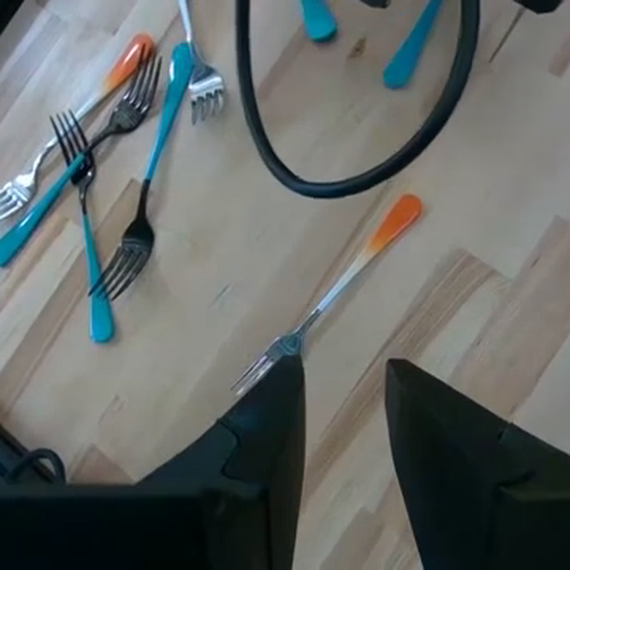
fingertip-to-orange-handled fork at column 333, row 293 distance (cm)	23
